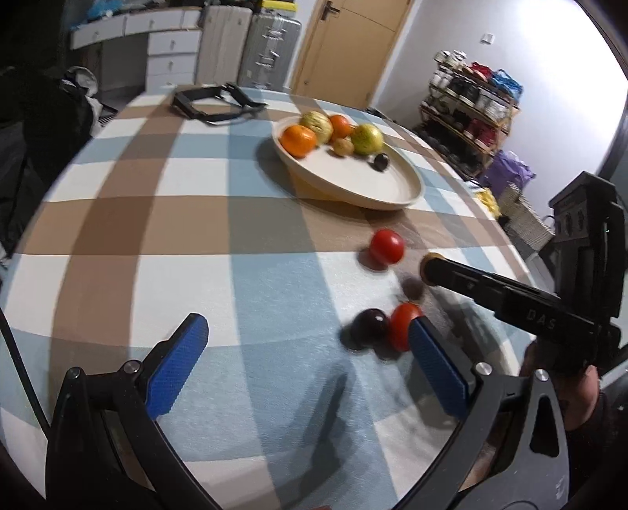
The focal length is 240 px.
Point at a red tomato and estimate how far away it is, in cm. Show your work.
Position in the image: (387, 246)
Edges: (381, 262), (394, 231)
Apparent size = sqrt((394 - 381)^2 + (262 - 231)^2) = 34 px
Physical size ≈ 2.8 cm
Distance from the camera = focal length * physical size / apparent size = 240 * 2.8 / 34 = 19.8 cm
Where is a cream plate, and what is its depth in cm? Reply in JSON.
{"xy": [397, 188], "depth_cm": 29.9}
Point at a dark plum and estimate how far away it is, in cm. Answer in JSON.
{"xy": [369, 324], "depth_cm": 13.8}
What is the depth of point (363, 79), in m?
2.101
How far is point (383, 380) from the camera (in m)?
0.134
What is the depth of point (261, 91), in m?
0.456
